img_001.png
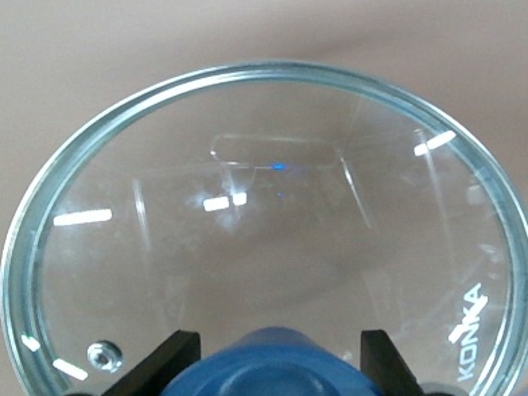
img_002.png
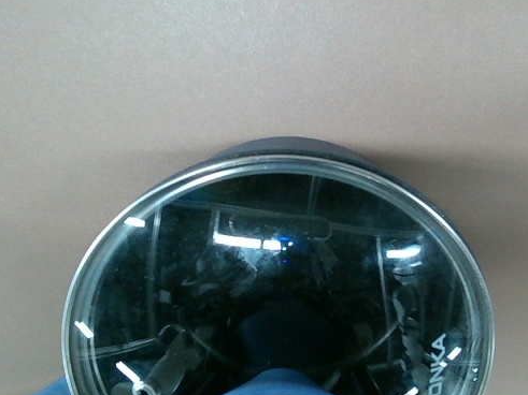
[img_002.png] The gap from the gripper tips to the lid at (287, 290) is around 4.3 cm.
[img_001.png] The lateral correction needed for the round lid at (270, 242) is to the left.
